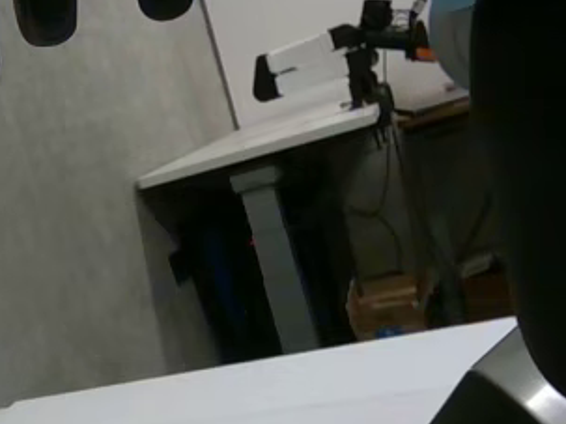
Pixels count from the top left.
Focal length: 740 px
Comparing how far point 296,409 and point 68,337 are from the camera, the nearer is point 296,409.
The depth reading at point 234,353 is 2.06 m.
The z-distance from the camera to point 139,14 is 2.08 m.
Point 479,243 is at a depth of 2.30 m.
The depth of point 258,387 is 0.66 m.
